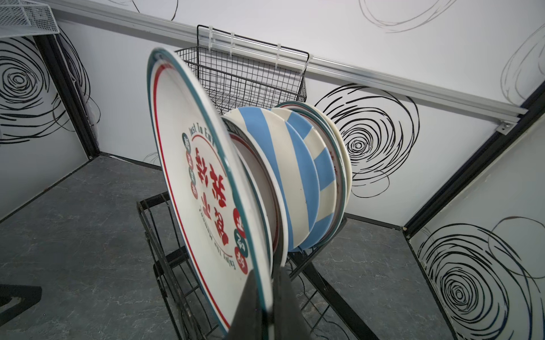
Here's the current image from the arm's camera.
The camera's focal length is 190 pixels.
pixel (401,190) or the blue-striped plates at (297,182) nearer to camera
blue-striped plates at (297,182)
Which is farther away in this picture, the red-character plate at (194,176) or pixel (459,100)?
pixel (459,100)
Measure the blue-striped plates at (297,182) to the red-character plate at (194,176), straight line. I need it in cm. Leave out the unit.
11.5
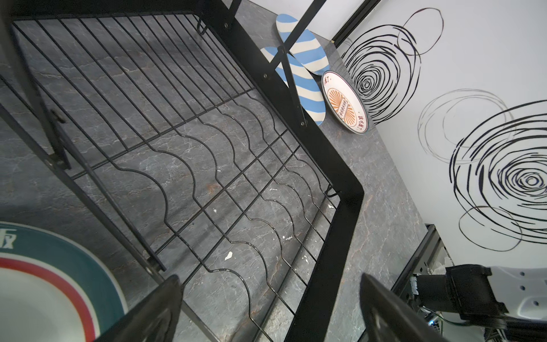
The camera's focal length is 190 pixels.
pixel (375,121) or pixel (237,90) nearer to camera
pixel (237,90)
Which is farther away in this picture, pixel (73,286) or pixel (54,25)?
pixel (54,25)
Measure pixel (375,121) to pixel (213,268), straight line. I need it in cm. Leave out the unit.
74.5
